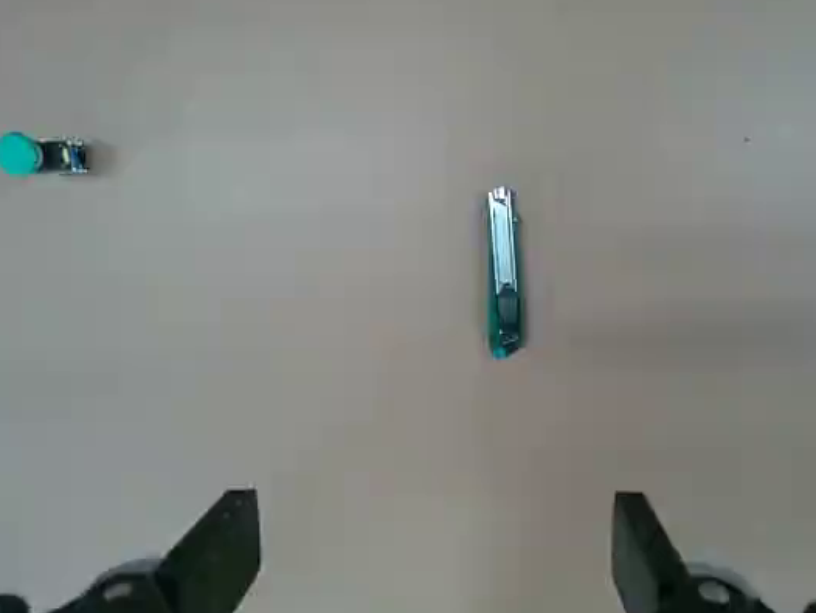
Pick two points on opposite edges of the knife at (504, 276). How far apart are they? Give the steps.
True span ≈ 17.3 cm
Endpoints: (504, 187), (504, 357)
Apparent span = 357 - 187 = 170 px
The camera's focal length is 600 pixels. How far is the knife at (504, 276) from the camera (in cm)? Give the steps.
Distance from the camera = focal length * true span / apparent span = 600 * 17.3 / 170 = 61.1 cm
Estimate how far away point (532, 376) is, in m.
0.634
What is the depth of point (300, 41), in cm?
58.7
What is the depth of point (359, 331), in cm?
63.3
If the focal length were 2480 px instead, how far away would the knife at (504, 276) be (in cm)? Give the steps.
Distance from the camera = focal length * true span / apparent span = 2480 * 17.3 / 170 = 252.4 cm
